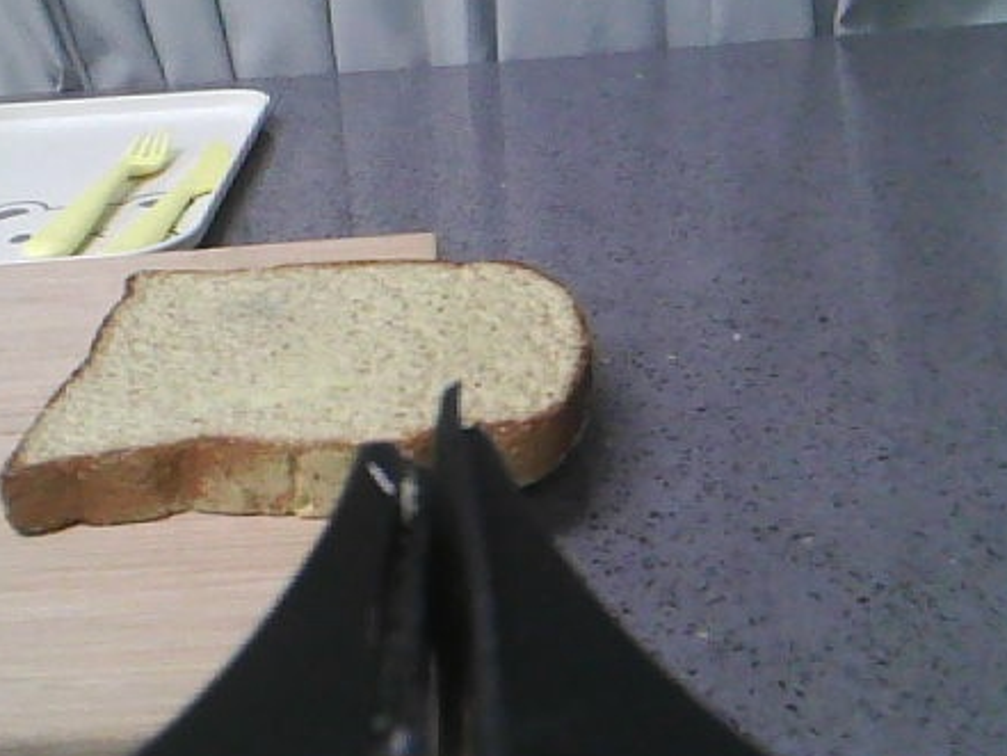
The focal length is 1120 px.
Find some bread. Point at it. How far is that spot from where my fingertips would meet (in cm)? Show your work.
Where the fingertips would meet: pixel (435, 524), depth ≈ 11.7 cm
Bread: pixel (227, 391), depth ≈ 29.0 cm
Ahead = object depth - fingertip depth = 29.0 - 11.7 = 17.3 cm
Right of the fingertips ≈ -4.9 cm
Down from the fingertips ≈ 1.3 cm
Straight-line distance = √(ahead² + right² + down²) = √(17.3² + (-4.9)² + 1.3²) = 18.0 cm
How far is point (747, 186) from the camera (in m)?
0.502
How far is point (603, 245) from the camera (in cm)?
45.1
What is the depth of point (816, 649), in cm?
23.5
